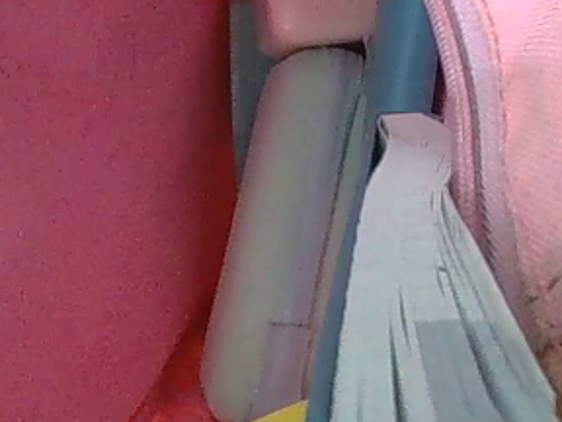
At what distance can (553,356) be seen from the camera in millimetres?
88

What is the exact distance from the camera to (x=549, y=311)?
89mm

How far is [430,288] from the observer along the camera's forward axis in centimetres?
6.6

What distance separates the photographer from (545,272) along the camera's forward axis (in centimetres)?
9.1

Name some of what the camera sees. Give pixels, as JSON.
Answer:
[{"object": "pale stapler-like bar", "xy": [276, 256]}]

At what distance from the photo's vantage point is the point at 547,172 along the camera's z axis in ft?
0.311

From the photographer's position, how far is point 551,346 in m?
0.089

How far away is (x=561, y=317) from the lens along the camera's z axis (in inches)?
3.47
